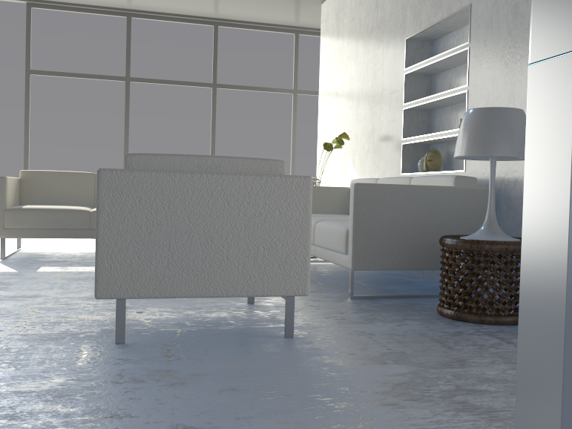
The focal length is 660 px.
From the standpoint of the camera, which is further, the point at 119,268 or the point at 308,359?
the point at 119,268

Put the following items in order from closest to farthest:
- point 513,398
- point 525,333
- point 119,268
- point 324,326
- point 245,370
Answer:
point 525,333, point 513,398, point 245,370, point 119,268, point 324,326

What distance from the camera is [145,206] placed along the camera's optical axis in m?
2.25

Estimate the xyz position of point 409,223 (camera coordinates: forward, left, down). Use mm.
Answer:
(3340, -634, 47)

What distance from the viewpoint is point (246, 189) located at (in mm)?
2332

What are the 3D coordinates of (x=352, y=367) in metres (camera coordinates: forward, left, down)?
(2.01, -0.20, 0.47)

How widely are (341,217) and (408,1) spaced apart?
64.1 inches

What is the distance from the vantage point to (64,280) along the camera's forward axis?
12.3 ft

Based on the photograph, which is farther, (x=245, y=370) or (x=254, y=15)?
(x=254, y=15)

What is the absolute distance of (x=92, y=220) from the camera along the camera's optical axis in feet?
16.1

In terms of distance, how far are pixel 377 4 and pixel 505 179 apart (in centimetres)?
241

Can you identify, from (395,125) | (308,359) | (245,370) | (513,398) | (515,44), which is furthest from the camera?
(395,125)

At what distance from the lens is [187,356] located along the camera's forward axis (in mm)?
2112

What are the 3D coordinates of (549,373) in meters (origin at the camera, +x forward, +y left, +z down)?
(0.84, -0.34, 0.21)

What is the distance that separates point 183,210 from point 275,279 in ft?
1.34

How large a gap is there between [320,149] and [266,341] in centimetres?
459

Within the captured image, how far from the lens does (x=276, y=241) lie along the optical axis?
2.36 metres

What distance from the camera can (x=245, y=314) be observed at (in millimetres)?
2860

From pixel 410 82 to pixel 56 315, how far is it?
3.03 m

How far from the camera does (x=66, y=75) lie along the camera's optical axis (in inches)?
285

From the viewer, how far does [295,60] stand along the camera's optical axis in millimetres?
7834

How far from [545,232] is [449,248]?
206 centimetres
